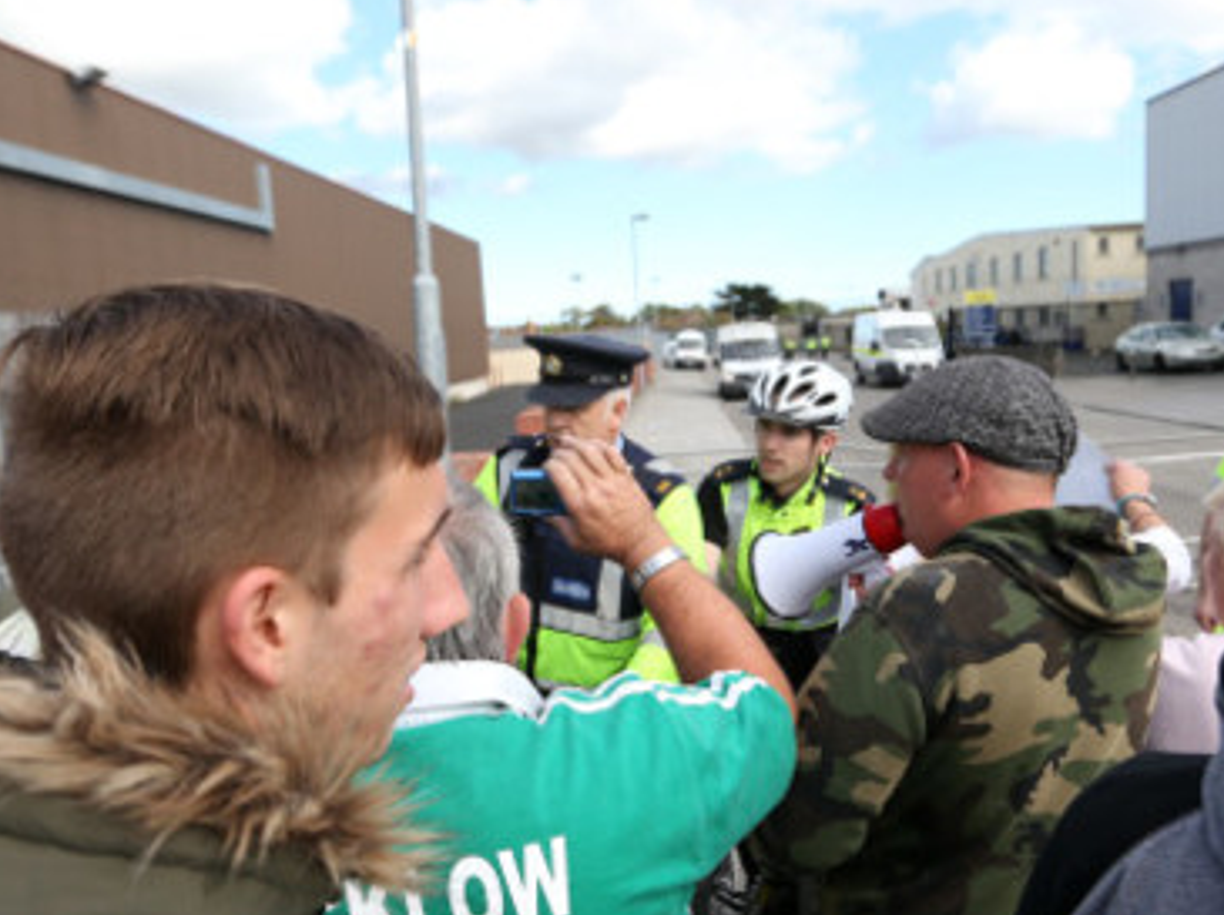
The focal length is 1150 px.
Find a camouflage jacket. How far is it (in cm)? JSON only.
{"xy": [957, 765], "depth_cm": 130.4}
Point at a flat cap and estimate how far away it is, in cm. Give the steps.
Location: (984, 413)
Edge pixels: (876, 407), (1074, 423)
Apparent size = sqrt((1074 - 876)^2 + (423 - 407)^2) = 199 px
Actual size ≈ 24.3 cm
Distance = focal length * actual size / apparent size = 1150 * 24.3 / 199 = 140.4 cm
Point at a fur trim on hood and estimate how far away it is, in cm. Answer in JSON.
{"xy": [11, 735], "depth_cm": 69.3}
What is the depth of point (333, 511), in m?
0.84
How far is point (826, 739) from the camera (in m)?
1.28
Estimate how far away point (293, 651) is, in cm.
83.3
